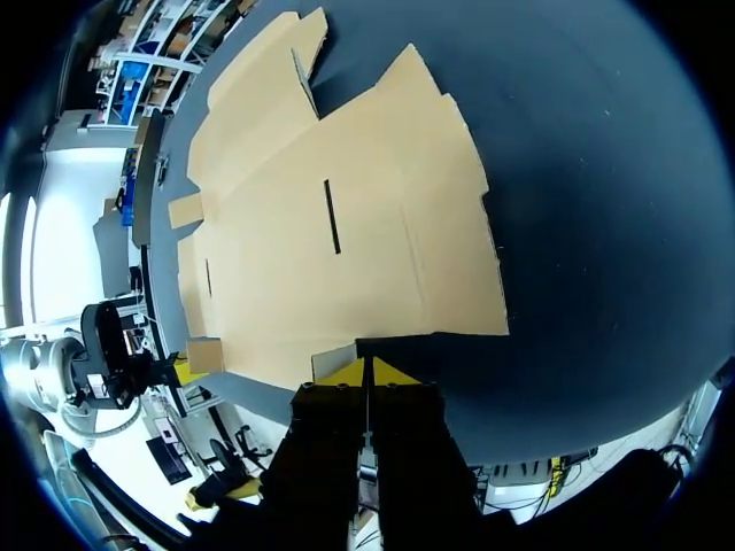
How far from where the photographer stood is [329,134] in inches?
5.04

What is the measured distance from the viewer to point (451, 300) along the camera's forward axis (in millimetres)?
101

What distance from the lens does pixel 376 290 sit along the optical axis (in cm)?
12.1

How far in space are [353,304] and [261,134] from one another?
0.161m

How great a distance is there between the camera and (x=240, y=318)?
7.78 inches

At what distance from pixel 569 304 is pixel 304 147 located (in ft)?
0.558

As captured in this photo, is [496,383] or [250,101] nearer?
[496,383]

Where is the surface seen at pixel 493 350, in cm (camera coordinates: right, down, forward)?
(5.5, 3.3, 9.4)

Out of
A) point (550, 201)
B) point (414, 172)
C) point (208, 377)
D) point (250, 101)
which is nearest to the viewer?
point (550, 201)

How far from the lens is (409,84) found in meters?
0.097

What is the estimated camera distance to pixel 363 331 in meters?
0.127

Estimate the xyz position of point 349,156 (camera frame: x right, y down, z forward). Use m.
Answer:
(-0.011, -0.066, 0.122)

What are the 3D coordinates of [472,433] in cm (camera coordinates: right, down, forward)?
(5.4, 8.3, 10.0)

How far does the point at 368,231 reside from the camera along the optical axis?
0.395 feet

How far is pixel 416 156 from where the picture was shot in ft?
0.337

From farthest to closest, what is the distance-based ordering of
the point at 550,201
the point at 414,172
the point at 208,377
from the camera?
the point at 208,377 > the point at 414,172 > the point at 550,201

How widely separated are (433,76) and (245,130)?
7.00 inches

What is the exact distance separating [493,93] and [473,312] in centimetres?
10.4

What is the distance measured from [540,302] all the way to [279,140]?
191 mm

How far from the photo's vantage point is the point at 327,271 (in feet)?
0.447

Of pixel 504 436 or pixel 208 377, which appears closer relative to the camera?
pixel 504 436

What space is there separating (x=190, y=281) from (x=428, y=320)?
0.311 meters

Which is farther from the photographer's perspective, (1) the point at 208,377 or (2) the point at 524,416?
(1) the point at 208,377
